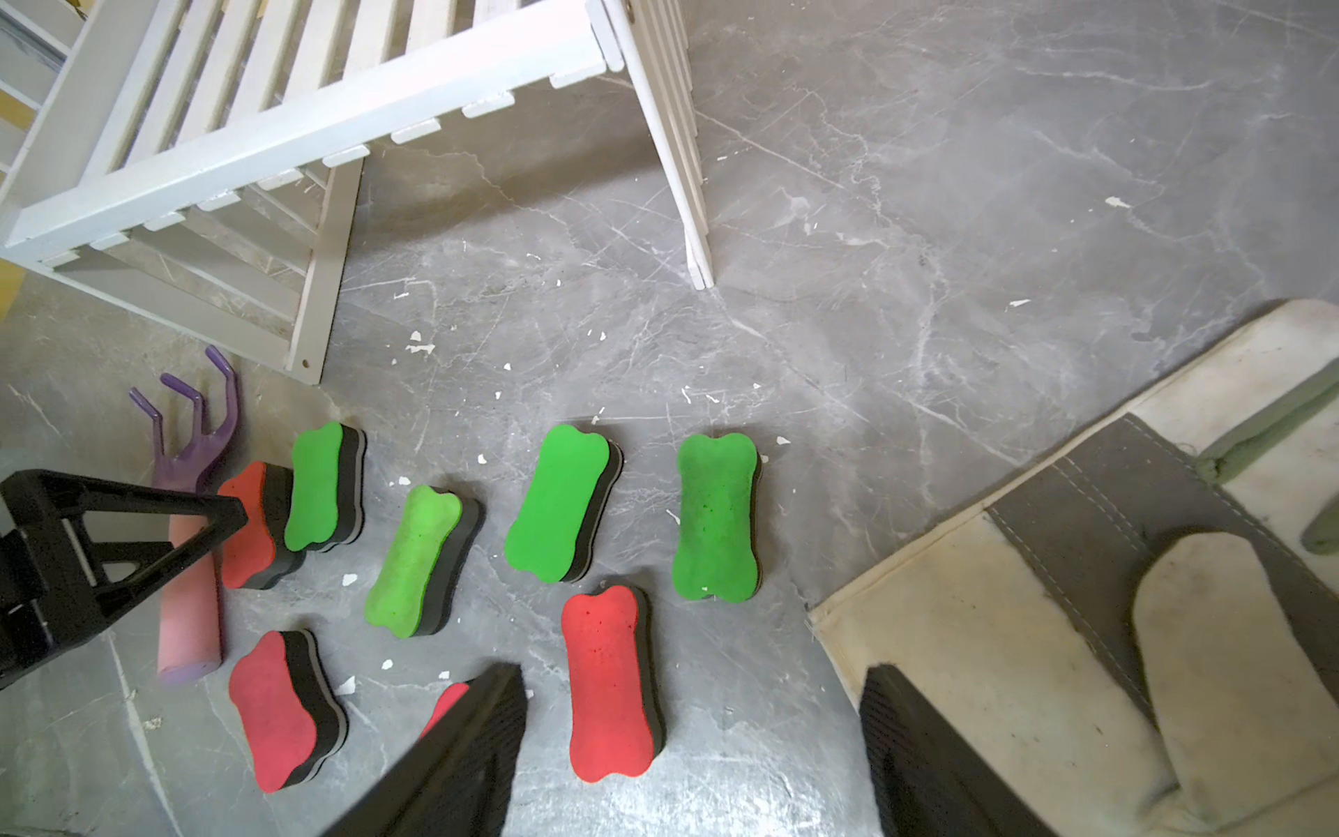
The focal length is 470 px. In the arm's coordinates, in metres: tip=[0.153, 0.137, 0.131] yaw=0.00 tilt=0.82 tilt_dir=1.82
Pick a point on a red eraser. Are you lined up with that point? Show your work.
Red eraser: pixel (616, 719)
Going straight down, the gripper lands at: (759, 636)
Offset right in the image ≈ -0.060 m
Offset up in the image ≈ -0.031 m
Image right, in the arm's axes = (cos(yaw), sin(yaw)) = (cos(0.00), sin(0.00)) = (1.000, 0.000)
Image up, in the arm's axes = (-sin(yaw), cos(yaw)) = (0.000, 1.000)
Move = offset right * image right + offset up * image up = -0.060 * (1.000, 0.000) + (-0.031) * (0.000, 1.000) = (-0.060, -0.031) m
New position = tip + move = (0.153, 0.137) + (-0.060, -0.031) = (0.093, 0.106) m
Distance to move = sqrt((-0.060)^2 + (-0.031)^2) = 0.068 m
Lined up (within 0.02 m)? 0.068 >= 0.02, so no
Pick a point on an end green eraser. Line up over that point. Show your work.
End green eraser: pixel (411, 594)
Going straight down, the gripper lands at: (759, 636)
Offset right in the image ≈ -0.175 m
Offset up in the image ≈ 0.015 m
Image right, in the arm's axes = (cos(yaw), sin(yaw)) = (cos(0.00), sin(0.00)) = (1.000, 0.000)
Image up, in the arm's axes = (-sin(yaw), cos(yaw)) = (0.000, 1.000)
Move = offset right * image right + offset up * image up = -0.175 * (1.000, 0.000) + 0.015 * (0.000, 1.000) = (-0.175, 0.015) m
New position = tip + move = (0.153, 0.137) + (-0.175, 0.015) = (-0.022, 0.152) m
Distance to move = sqrt((-0.175)^2 + 0.015^2) = 0.176 m
Lined up already (within 0.02 m)? 0.176 >= 0.02, so no
